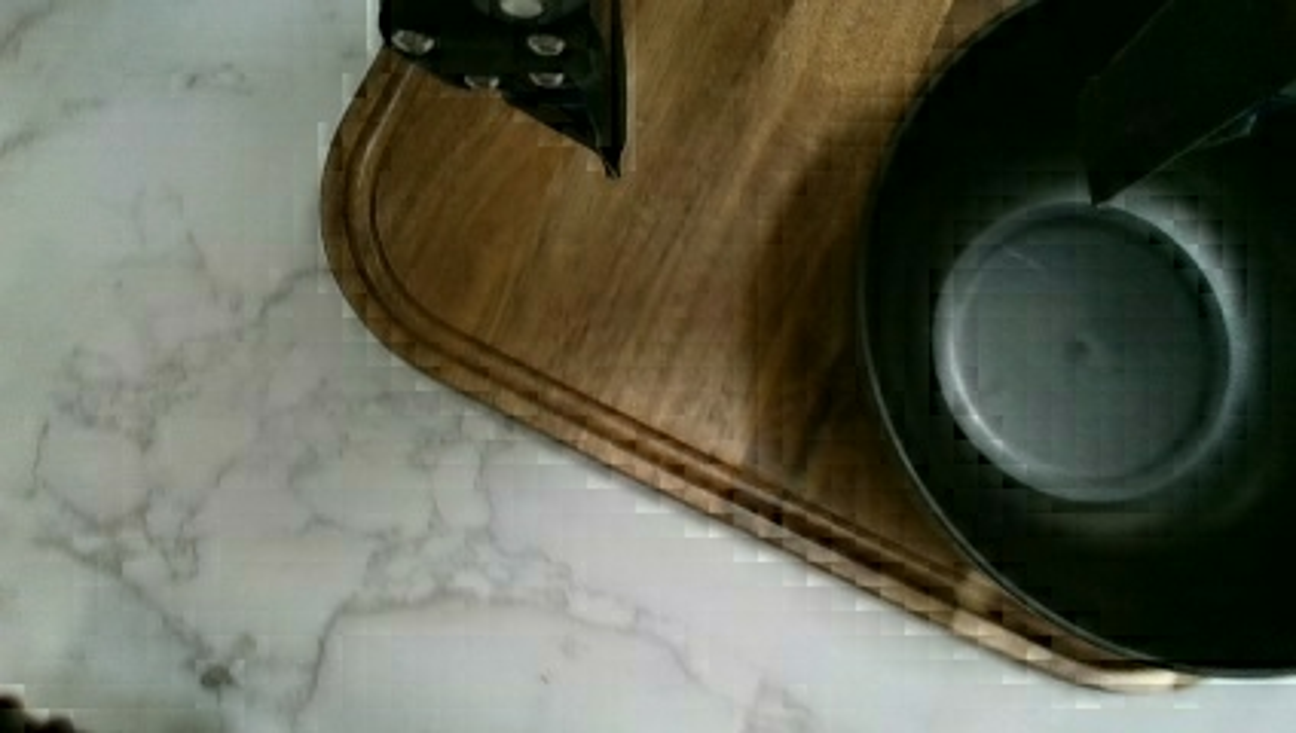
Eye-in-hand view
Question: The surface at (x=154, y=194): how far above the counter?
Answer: 0.0 inches

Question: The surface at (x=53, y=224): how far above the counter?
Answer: 0.0 inches

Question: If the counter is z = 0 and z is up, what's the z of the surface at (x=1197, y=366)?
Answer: 0.6 inches

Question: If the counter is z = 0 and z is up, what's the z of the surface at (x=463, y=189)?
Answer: 0.6 inches

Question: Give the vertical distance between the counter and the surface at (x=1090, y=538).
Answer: 1.0 inches

